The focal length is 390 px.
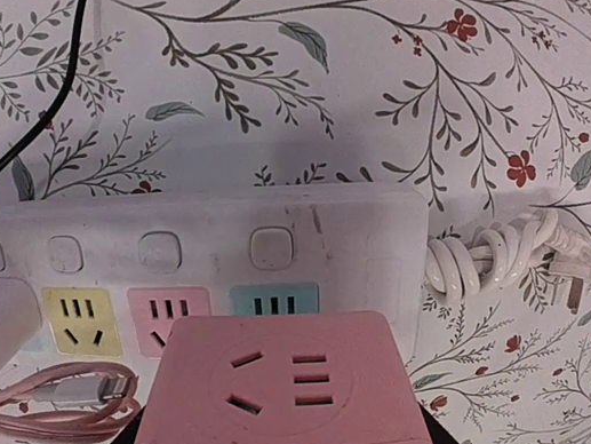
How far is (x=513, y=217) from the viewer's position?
0.591 ft

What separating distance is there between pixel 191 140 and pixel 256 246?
5.6 centimetres

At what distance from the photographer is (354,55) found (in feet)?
0.51

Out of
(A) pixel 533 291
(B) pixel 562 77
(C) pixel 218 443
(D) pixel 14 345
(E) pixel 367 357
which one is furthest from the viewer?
(A) pixel 533 291

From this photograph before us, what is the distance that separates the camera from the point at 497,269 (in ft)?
0.49

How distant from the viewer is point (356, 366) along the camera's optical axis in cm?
8.6

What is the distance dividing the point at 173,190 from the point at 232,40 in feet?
0.23

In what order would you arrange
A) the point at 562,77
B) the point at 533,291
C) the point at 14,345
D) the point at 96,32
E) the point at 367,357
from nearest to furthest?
the point at 367,357 < the point at 14,345 < the point at 96,32 < the point at 562,77 < the point at 533,291

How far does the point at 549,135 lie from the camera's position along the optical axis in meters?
0.17

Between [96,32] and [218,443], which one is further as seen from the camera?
[96,32]

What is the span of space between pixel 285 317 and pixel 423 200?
2.88 inches

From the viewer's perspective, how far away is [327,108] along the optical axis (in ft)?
0.52

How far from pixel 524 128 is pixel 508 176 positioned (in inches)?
1.02

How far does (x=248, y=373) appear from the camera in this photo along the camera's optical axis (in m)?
0.08

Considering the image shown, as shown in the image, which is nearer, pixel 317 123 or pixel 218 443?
pixel 218 443

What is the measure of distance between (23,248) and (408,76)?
0.18 metres

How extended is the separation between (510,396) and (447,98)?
0.19 m

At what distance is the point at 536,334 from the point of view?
20.2 centimetres

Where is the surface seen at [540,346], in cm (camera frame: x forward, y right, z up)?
(20.5, 15.5, -7.8)

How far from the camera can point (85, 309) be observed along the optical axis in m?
0.14

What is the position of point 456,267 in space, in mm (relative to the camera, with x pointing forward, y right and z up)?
(152, 67, -19)

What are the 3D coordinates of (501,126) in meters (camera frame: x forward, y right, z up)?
(0.167, 0.100, 0.046)
